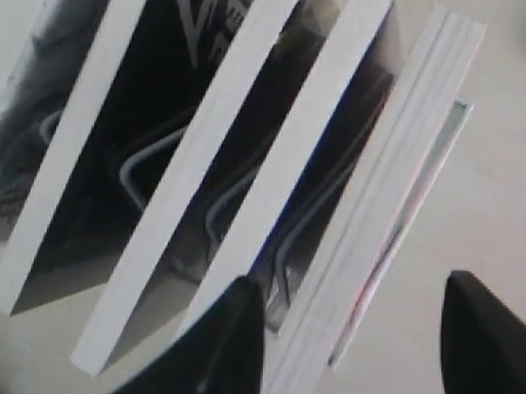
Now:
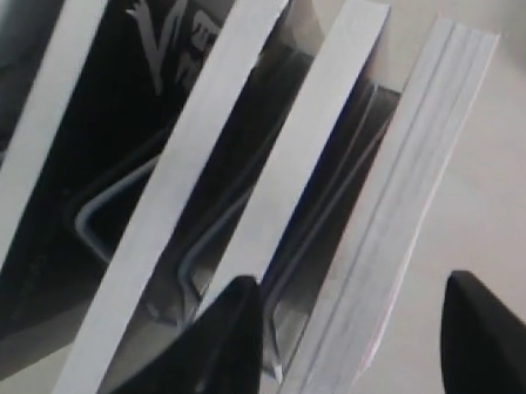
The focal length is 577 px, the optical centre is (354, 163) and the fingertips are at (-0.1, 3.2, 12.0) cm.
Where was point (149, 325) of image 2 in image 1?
[170, 281]
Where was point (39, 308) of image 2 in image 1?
[85, 247]
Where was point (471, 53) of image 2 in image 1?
[461, 41]
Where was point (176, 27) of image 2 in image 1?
[212, 9]
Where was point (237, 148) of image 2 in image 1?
[261, 116]
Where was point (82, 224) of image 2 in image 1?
[125, 174]
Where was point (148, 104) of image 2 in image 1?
[185, 75]
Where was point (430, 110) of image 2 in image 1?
[421, 90]
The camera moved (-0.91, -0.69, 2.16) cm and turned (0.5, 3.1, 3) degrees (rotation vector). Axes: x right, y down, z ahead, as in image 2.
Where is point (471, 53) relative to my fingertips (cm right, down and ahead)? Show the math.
Same point in image 1: (461, 41)
Lens distortion: small
Without the rotation = (461, 41) rotated by (-0.5, -3.1, -3) degrees = (423, 43)
Shift in x = 423 − 471 = -48 px
Pixels from centre = 423 − 354 = 69 px
Depth = (focal length × move right − pixels from centre × move ahead) ÷ shift = (577 × (-0.91) − 69 × 2.16) ÷ (-48) = (-525.07 − 149.04) ÷ (-48) = -674.11 ÷ (-48) = 14.0 cm
Right of the camera = (x − centre x) × depth ÷ focal length = (471 − 354) × 14.0 ÷ 577 = 2.8 cm
Down from the camera = (y − centre y) × depth ÷ focal length = (53 − 163) × 14.0 ÷ 577 = -2.7 cm
Offset = (right, down, depth) − fingertips = (2.8, -2.7, 14.0) − (-0.1, 3.2, 12.0) = (2.9, -5.9, 2.0) cm
Between the fingers? no
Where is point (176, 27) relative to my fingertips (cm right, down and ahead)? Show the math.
Same point in image 1: (212, 9)
Lens distortion: small
Without the rotation = (212, 9) rotated by (-0.5, -3.1, -3) degrees = (171, 21)
Shift in y = 21 − 27 = -6 px, too small to triangulate
Depth by eye ≈ 19.3 cm
Right of the camera = (x − centre x) × depth ÷ focal length = (176 − 354) × 19.3 ÷ 577 = -6.0 cm
Down from the camera = (y − centre y) × depth ÷ focal length = (27 − 163) × 19.3 ÷ 577 = -4.5 cm
Offset = (right, down, depth) − fingertips = (-6.0, -4.5, 19.3) − (-0.1, 3.2, 12.0) = (-5.9, -7.7, 7.3) cm
Between the fingers? no
